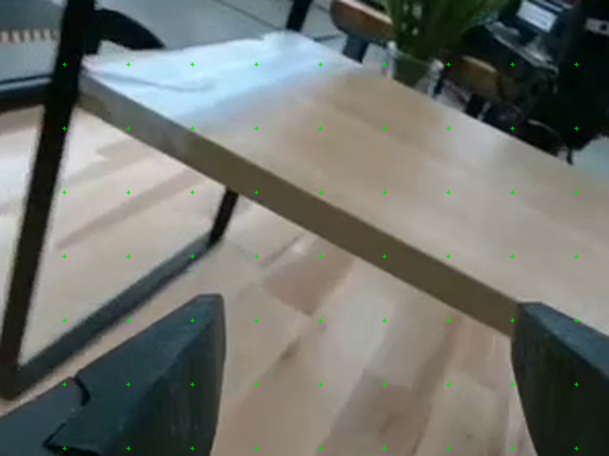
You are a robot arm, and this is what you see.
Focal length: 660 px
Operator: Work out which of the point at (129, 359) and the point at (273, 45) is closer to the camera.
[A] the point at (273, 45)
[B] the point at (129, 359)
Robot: B
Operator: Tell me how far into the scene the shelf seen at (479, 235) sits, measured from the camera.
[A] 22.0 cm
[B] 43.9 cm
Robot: A
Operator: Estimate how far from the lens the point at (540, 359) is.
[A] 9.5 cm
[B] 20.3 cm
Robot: A
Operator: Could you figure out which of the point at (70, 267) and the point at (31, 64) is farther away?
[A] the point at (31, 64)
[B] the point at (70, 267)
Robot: A
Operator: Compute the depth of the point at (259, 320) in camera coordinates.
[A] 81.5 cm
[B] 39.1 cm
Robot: B
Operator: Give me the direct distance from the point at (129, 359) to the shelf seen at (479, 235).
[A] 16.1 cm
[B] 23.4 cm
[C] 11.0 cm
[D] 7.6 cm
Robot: A
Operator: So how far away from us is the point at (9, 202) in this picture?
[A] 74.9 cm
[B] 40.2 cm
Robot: B
